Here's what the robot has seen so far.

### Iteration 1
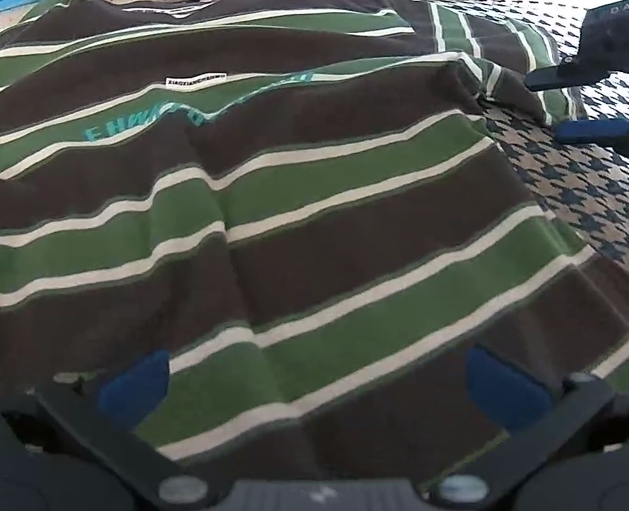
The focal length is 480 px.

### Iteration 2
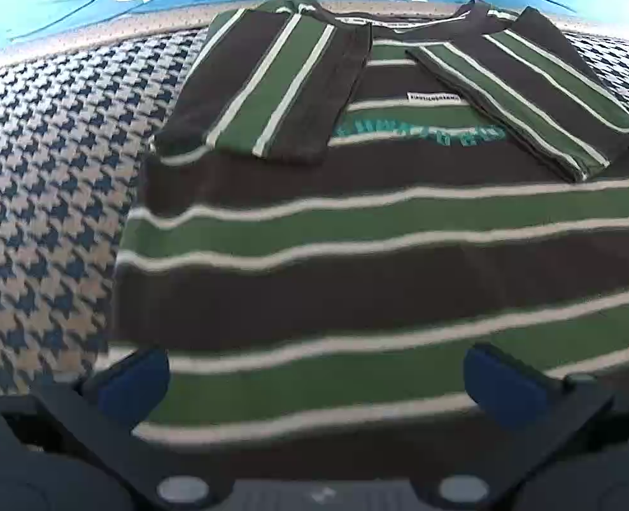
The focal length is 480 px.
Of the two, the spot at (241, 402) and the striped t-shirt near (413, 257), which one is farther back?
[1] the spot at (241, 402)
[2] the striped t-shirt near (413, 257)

[2] the striped t-shirt near (413, 257)

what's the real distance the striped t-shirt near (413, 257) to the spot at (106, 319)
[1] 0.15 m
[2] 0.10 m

[1] 0.15 m

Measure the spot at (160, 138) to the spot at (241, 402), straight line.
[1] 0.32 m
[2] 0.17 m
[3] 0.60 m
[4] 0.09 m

[2] 0.17 m

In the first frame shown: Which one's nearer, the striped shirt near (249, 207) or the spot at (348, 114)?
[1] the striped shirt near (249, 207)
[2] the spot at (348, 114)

[1] the striped shirt near (249, 207)

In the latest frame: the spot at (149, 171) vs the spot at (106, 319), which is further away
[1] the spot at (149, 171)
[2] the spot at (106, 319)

[1] the spot at (149, 171)

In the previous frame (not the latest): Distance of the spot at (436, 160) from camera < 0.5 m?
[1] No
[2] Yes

[2] Yes

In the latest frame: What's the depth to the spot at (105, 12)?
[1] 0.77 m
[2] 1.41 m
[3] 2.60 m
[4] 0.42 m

[4] 0.42 m

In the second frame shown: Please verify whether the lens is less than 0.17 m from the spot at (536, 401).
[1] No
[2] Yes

[2] Yes

